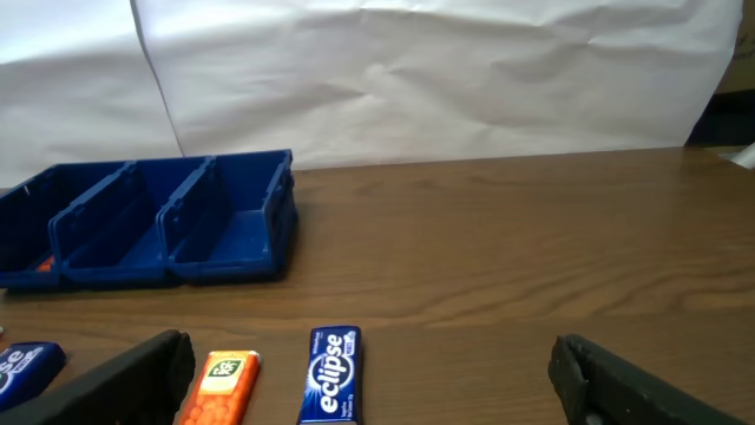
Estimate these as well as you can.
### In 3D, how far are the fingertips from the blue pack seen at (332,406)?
6.6 inches

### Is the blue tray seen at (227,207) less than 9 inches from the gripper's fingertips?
No

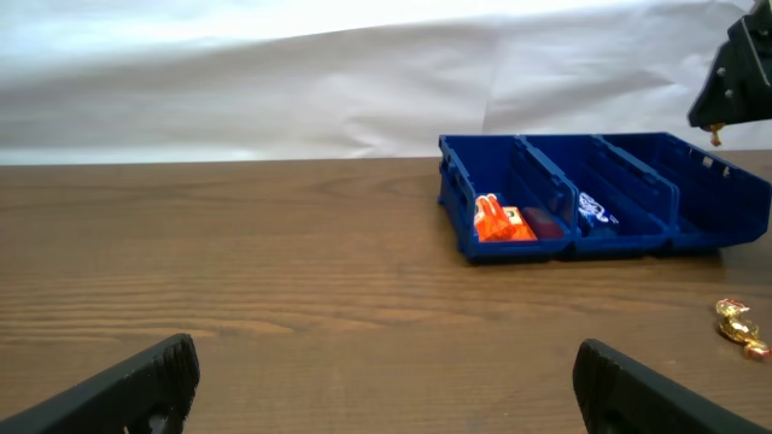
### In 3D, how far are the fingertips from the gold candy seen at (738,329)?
14.2 inches

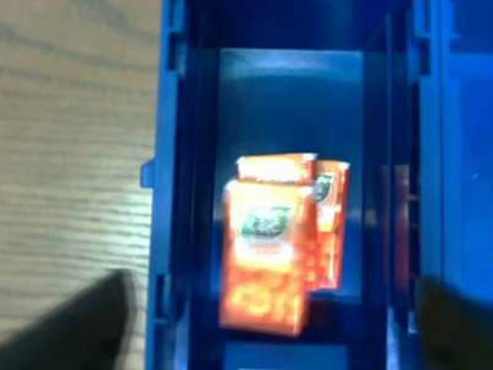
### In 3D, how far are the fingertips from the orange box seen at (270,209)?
3.1 inches

